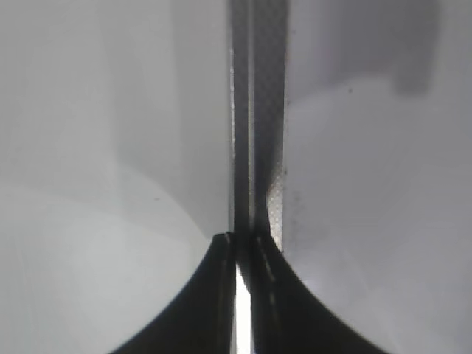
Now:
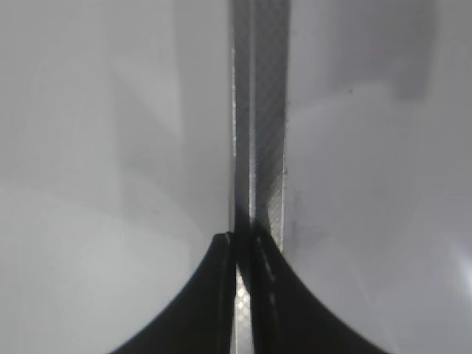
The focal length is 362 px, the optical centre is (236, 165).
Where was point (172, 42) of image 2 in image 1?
[168, 40]
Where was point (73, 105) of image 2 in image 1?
[68, 106]
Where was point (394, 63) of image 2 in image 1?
[394, 59]
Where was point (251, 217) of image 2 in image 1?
[251, 217]
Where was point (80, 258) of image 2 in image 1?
[79, 259]
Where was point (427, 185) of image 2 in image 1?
[427, 181]
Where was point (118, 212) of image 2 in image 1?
[116, 212]
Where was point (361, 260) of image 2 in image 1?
[361, 256]
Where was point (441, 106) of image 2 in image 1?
[441, 101]
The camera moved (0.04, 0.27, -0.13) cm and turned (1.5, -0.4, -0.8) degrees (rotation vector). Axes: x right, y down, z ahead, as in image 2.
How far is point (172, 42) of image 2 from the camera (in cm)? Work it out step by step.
In image 1: (168, 40)
Lens distortion: small
Corrected for the turn = (168, 40) rotated by (-1.5, 0.4, 0.8) degrees = (173, 50)
Shift in y = 50 - 42 = 8 px, too small to triangulate
Depth: about 10.6 cm
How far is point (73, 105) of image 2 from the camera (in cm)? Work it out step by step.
In image 1: (68, 106)
Lens distortion: small
Corrected for the turn = (68, 106) rotated by (-1.5, 0.4, 0.8) degrees = (72, 114)
Shift in y = 114 - 105 = 9 px, too small to triangulate
Depth: about 11.0 cm
